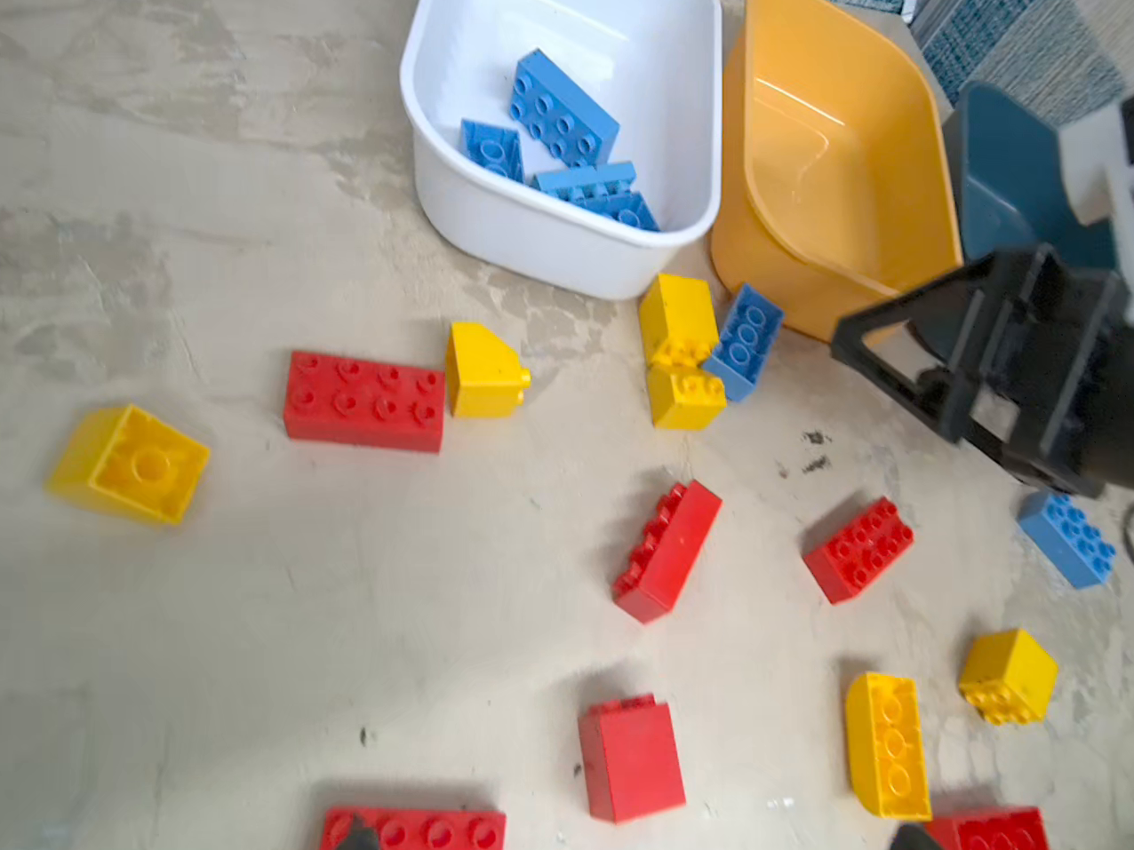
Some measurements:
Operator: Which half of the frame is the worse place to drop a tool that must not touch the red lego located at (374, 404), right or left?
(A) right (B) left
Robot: (B)
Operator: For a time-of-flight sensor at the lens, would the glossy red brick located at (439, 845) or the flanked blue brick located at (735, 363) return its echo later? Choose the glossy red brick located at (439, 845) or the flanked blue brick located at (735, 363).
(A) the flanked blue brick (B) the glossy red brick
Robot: (A)
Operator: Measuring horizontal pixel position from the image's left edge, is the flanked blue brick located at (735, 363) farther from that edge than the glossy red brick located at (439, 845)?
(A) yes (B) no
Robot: (A)
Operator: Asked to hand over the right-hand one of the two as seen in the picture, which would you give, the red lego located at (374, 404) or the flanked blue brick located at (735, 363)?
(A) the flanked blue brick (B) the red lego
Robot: (A)
